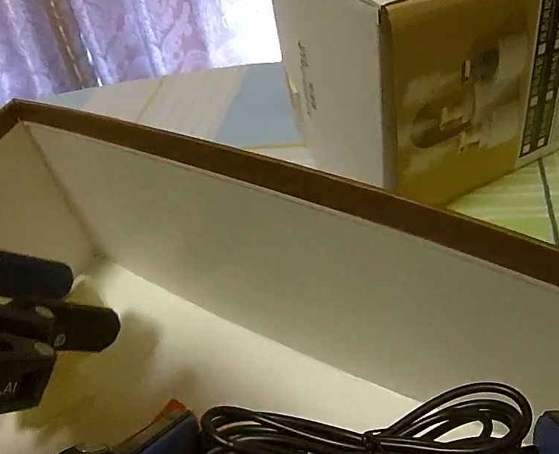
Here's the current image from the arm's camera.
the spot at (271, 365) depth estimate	25 centimetres
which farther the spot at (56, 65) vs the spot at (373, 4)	The spot at (56, 65)
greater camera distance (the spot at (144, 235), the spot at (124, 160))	The spot at (144, 235)
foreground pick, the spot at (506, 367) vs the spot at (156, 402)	The spot at (506, 367)
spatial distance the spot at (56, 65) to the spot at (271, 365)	132 centimetres
